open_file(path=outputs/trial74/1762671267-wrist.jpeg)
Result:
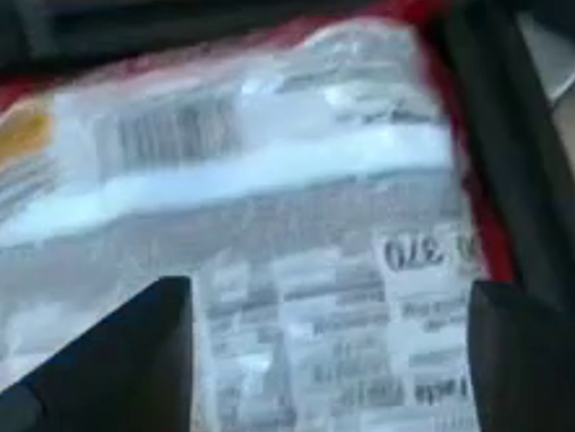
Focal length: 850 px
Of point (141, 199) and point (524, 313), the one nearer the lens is point (524, 313).
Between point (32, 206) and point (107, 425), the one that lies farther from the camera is point (32, 206).
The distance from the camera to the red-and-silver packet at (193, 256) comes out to 163mm.
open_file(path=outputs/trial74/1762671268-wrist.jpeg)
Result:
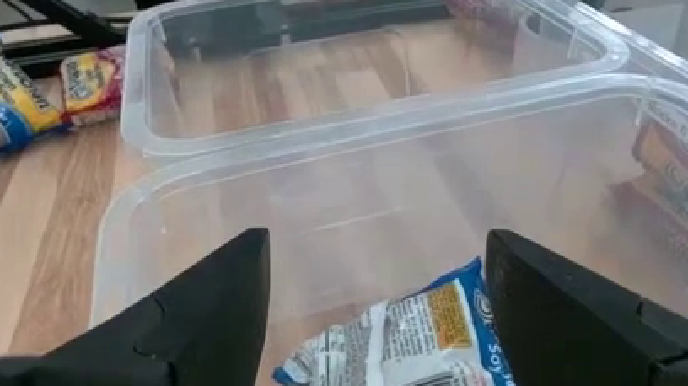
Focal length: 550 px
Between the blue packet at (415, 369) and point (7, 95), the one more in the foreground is the blue packet at (415, 369).
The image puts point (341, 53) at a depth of 421mm.
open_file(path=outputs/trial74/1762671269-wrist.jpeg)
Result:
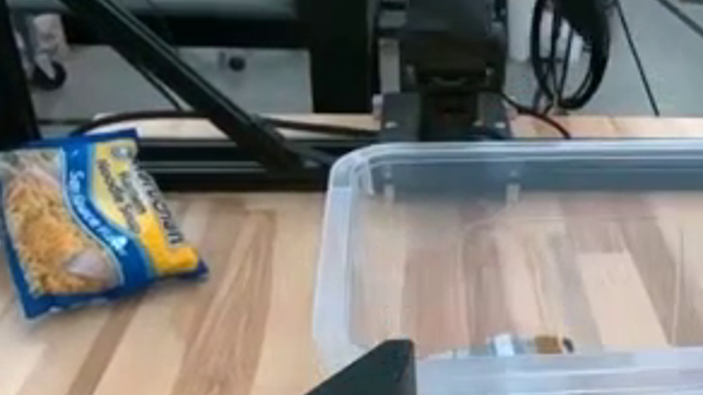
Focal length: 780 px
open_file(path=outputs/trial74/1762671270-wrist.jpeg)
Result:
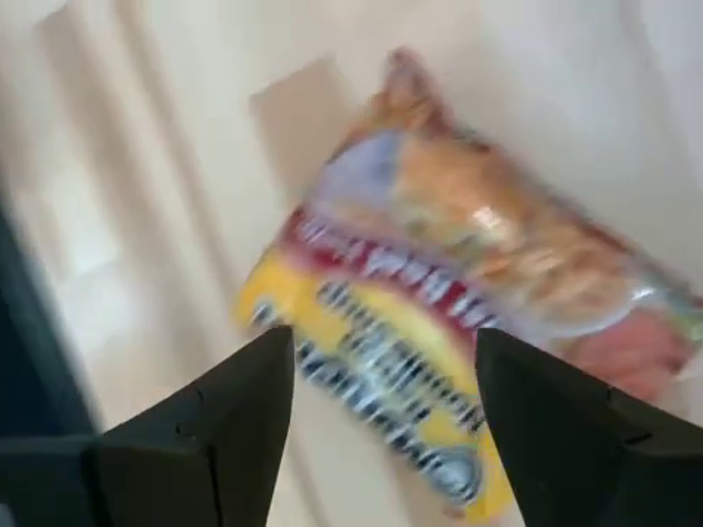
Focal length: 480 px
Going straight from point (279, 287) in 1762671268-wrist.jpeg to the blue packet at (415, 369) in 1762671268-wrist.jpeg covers 96mm.
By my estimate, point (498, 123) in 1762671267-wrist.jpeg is 193mm from the camera.
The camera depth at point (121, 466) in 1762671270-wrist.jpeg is 38mm.
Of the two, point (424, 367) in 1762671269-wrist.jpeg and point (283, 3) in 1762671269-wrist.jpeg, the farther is point (283, 3) in 1762671269-wrist.jpeg.
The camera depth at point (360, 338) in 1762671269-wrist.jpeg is 289mm.
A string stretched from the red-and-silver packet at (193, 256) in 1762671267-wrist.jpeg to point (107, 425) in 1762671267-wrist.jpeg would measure 95mm.
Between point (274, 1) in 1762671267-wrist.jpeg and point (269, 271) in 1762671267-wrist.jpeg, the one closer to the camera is point (269, 271) in 1762671267-wrist.jpeg.
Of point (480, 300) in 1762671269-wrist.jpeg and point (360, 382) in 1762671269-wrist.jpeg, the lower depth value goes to point (360, 382) in 1762671269-wrist.jpeg.
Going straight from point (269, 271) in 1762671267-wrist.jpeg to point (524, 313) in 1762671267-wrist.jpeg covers 73mm.
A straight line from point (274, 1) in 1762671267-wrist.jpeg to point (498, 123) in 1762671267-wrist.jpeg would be 63mm long.
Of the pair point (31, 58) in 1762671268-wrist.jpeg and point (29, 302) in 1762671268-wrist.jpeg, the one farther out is point (31, 58) in 1762671268-wrist.jpeg.
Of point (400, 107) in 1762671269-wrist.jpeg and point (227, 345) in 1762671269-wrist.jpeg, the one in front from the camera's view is point (227, 345) in 1762671269-wrist.jpeg.
